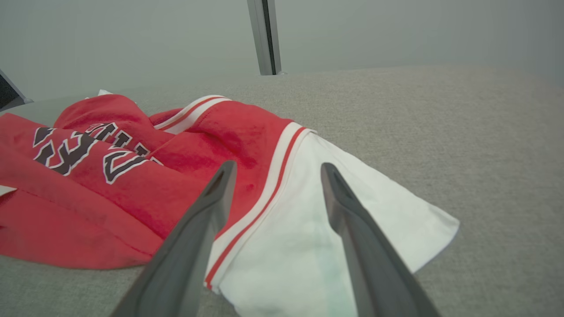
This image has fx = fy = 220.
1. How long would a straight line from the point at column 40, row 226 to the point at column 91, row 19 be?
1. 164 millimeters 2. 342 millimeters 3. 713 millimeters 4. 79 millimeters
3
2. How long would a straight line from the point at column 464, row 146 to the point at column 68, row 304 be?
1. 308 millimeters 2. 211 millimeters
1
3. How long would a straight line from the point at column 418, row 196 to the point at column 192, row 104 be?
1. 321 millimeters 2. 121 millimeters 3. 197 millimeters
3
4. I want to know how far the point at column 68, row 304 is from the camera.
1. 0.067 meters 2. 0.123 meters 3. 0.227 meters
2
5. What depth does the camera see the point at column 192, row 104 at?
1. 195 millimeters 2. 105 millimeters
1
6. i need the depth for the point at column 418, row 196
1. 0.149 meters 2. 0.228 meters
1
